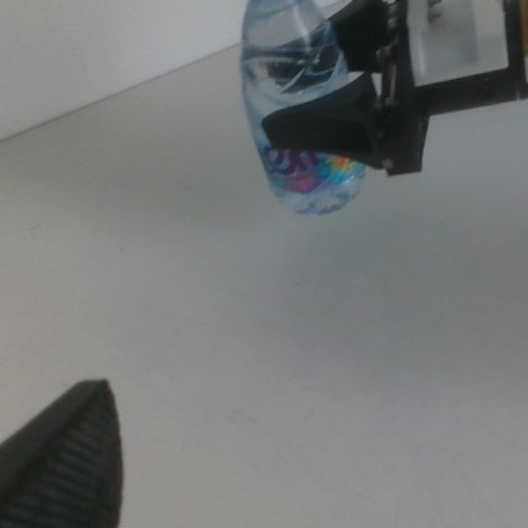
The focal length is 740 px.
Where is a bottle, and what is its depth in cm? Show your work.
Position in the image: (292, 61)
Endpoints: (244, 87), (347, 69)
Apparent size = √((347 − 244)² + (87 − 69)²) = 105 px
Real size ≈ 5.8 cm
Distance = focal length × real size / apparent size = 740 × 5.8 / 105 = 40.9 cm
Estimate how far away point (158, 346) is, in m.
0.482
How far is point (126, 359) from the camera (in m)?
0.478
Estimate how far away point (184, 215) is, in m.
0.565
